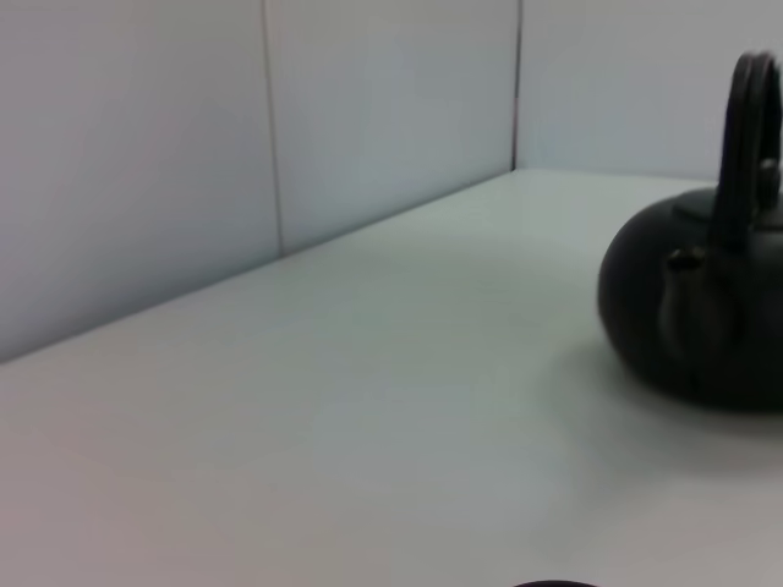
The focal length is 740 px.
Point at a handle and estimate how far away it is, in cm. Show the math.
Position in the image: (749, 186)
Opposite edges: (738, 251), (767, 54)
Apparent size = √((767 - 738)² + (251 - 54)²) = 199 px
True size ≈ 8.8 cm
Depth = focal length · true size / apparent size = 740 · 8.8 / 199 = 32.7 cm
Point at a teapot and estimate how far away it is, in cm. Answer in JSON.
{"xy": [691, 272], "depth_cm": 27.0}
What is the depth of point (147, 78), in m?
0.491
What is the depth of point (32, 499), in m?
0.309
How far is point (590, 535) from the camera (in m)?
0.271
